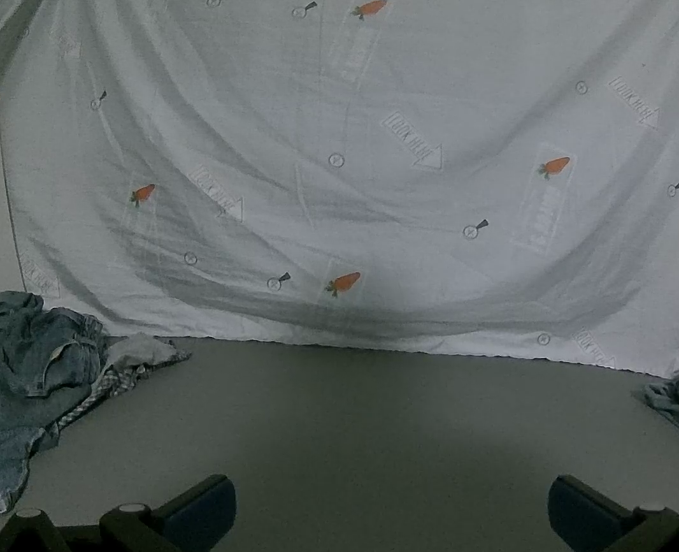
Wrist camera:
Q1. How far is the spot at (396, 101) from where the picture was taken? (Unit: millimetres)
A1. Approximately 814 millimeters

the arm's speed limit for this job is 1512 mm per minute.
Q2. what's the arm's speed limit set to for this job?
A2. it's set to 1512 mm per minute.

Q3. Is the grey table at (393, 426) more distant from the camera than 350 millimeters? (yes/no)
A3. Yes

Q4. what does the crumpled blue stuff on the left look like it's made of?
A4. denim fabric

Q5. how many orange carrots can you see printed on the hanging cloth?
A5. four

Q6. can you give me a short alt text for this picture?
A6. a gripper's two dark fingers over a grey surface, with a pale printed sheet hanging behind and crumpled blue clothing at the left.

